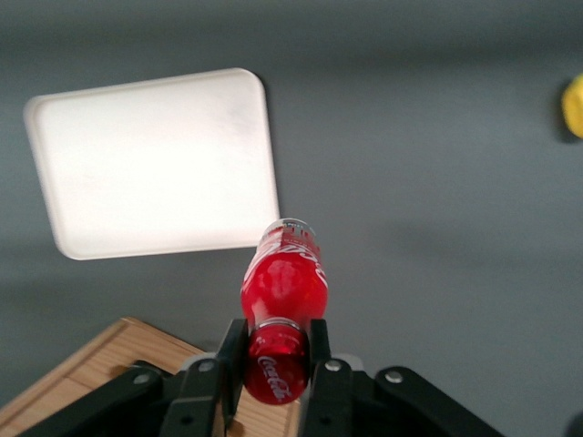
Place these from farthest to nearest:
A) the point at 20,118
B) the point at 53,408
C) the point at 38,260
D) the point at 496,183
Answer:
the point at 38,260 → the point at 20,118 → the point at 496,183 → the point at 53,408

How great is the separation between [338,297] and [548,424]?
0.41 m

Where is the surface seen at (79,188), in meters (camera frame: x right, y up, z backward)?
(-0.352, 0.049, -0.568)

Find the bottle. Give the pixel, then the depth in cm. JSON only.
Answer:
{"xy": [284, 289], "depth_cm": 17.5}

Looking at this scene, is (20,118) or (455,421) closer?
(455,421)

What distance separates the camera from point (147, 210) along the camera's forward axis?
56.6 cm

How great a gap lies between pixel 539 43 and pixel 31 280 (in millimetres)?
878

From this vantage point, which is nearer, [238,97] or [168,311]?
[238,97]

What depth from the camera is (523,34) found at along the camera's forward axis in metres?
0.47

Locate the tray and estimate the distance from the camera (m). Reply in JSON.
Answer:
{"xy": [156, 162], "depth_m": 0.549}

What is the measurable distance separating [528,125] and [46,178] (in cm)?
74.5

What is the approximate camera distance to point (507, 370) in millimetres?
568

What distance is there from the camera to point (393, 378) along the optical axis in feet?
0.33

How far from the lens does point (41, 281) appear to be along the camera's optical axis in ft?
1.99

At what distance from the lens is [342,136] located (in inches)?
20.42

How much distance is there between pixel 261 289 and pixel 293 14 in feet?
1.48

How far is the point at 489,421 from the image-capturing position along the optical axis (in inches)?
23.19

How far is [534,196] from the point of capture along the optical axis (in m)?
0.51

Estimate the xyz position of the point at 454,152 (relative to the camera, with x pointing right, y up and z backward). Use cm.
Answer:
(23.1, 9.7, -51.0)
